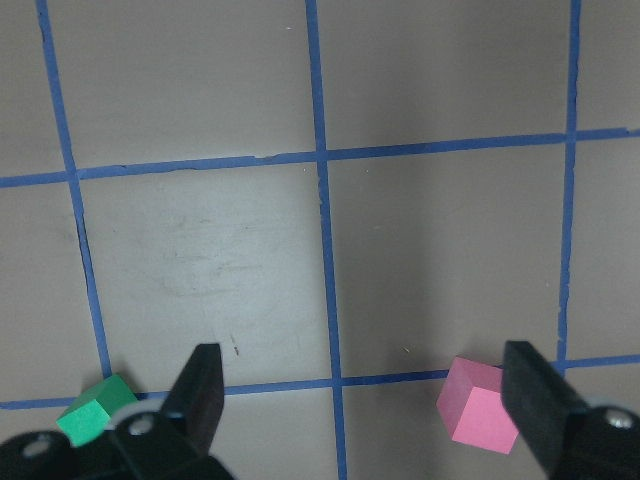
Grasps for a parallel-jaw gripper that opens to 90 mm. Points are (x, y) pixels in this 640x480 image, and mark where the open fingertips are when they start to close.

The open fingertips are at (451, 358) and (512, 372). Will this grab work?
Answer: No

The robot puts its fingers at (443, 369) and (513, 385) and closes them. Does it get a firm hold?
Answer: Yes

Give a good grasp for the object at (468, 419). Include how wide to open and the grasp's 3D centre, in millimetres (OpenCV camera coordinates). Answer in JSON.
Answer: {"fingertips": [[434, 402], [517, 410]], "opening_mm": 86, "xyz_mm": [149, 170, 470]}

